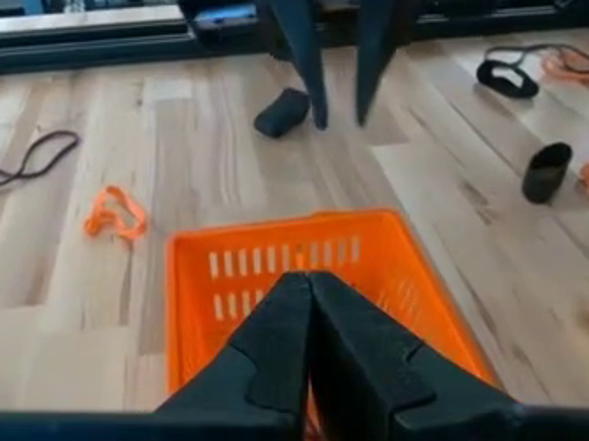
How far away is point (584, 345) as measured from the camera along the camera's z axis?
29.1cm

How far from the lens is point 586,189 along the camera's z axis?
1.296 feet

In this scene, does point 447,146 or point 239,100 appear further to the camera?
point 239,100

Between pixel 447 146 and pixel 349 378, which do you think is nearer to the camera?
pixel 349 378

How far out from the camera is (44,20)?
0.67m

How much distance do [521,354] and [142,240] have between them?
0.22m

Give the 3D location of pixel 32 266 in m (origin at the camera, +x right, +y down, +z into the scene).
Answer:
(-0.156, 0.028, 0.330)

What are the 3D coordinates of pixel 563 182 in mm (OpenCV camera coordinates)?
(185, -26, 401)

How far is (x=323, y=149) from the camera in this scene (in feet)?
1.43

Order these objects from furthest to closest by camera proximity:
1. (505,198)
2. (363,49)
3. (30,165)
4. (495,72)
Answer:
(495,72) > (30,165) > (505,198) > (363,49)

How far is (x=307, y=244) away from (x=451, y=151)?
0.661 ft

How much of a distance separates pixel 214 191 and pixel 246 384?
33.5cm

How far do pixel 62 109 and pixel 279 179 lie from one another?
22.5 cm

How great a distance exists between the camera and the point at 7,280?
0.32 metres

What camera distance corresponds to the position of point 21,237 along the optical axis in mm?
352

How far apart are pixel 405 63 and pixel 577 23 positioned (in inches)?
8.70

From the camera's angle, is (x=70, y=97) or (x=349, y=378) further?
(x=70, y=97)

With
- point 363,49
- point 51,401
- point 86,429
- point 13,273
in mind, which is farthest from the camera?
point 13,273

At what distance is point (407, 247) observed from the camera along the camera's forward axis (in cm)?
26.0

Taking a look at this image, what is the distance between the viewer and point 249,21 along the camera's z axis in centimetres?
34.0

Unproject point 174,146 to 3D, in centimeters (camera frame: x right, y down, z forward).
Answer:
(-9.5, -5.9, 43.9)

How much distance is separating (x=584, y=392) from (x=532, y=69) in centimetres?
37.3

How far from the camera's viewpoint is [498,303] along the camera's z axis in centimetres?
31.2
